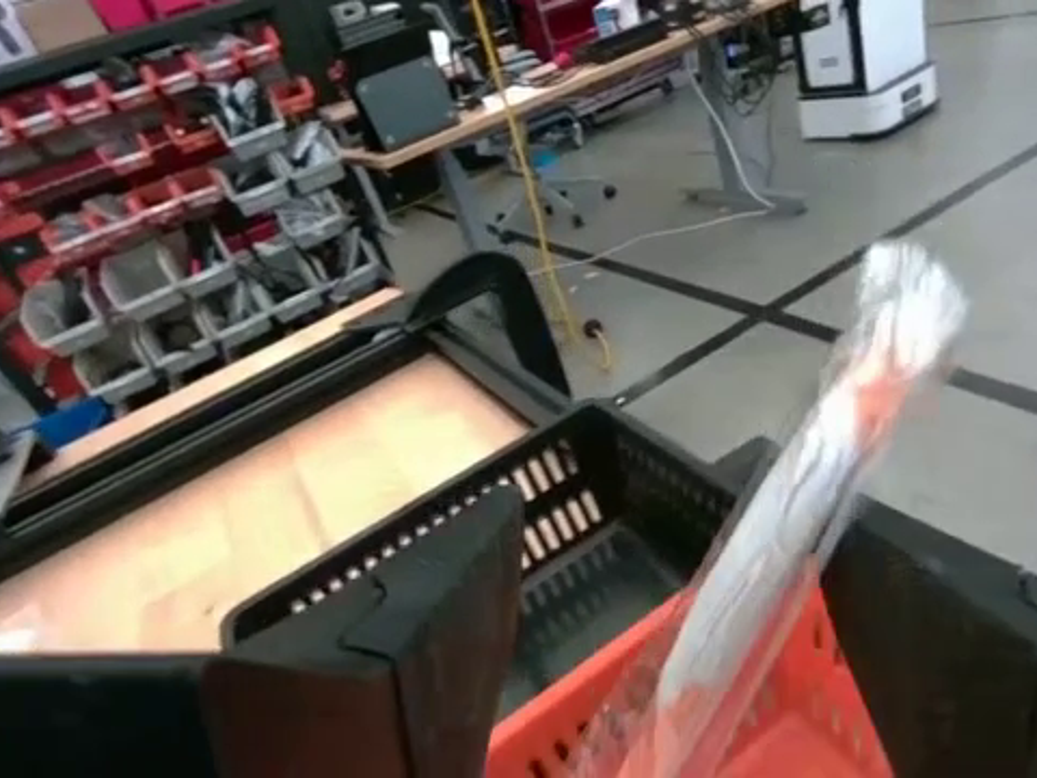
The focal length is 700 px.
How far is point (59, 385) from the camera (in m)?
2.064
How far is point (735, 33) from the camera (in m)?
2.580
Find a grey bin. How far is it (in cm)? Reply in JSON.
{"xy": [63, 336], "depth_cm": 176.3}
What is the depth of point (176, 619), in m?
0.326
